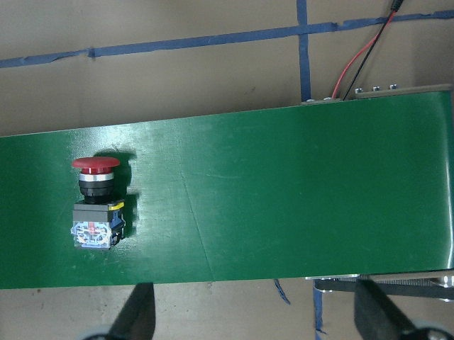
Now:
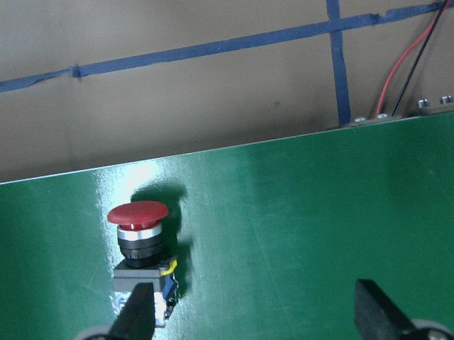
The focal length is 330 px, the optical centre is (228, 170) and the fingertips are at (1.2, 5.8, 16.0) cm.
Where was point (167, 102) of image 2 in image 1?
[163, 82]
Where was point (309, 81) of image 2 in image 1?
[280, 73]
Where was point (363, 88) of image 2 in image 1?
[322, 81]
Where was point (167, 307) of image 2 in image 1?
[112, 235]
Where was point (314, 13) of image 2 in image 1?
[287, 19]
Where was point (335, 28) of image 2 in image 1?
[303, 32]
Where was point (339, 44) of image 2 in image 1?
[305, 45]
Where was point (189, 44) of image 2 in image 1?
[185, 37]
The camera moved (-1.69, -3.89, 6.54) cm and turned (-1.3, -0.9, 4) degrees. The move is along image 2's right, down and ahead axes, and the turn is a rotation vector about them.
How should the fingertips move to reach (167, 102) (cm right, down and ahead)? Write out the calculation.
Same point in image 1: (163, 82)
Lens distortion: small
With the camera's turn undone = (163, 82) rotated by (1.3, 0.9, -4) degrees = (162, 79)
Parallax in y = 79 − 102 = -23 px
Pixels from centre = 79 − 170 = -91 px
Depth = (focal length × move down − pixels from centre × move ahead) ÷ parallax = (330 × (-3.89) − (-91) × 6.54) ÷ (-23) = (-1283.7 − (-595.14)) ÷ (-23) = -688.56 ÷ (-23) = 29.9 cm
Right of the camera = (x − centre x) × depth ÷ focal length = (167 − 228) × 29.9 ÷ 330 = -5.5 cm
Down from the camera = (y − centre y) × depth ÷ focal length = (102 − 170) × 29.9 ÷ 330 = -6.2 cm
Offset = (right, down, depth) − fingertips = (-5.5, -6.2, 29.9) − (1.2, 5.8, 16.0) = (-6.7, -12.0, 13.9) cm
If I closed now, would that point be between the fingertips? no
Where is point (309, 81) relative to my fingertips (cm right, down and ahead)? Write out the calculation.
Same point in image 1: (280, 73)
Lens distortion: small
With the camera's turn undone = (280, 73) rotated by (1.3, 0.9, -4) degrees = (278, 61)
Parallax in x = 278 − 309 = -31 px
Pixels from centre = 278 − 228 = 50 px
Depth = (focal length × move right − pixels from centre × move ahead) ÷ parallax = (330 × (-1.69) − 50 × 6.54) ÷ (-31) = (-557.7 − 327) ÷ (-31) = -884.7 ÷ (-31) = 28.5 cm
Right of the camera = (x − centre x) × depth ÷ focal length = (309 − 228) × 28.5 ÷ 330 = 7.0 cm
Down from the camera = (y − centre y) × depth ÷ focal length = (81 − 170) × 28.5 ÷ 330 = -7.7 cm
Offset = (right, down, depth) − fingertips = (7.0, -7.7, 28.5) − (1.2, 5.8, 16.0) = (5.8, -13.5, 12.5) cm
If I closed now, would that point be between the fingertips? no
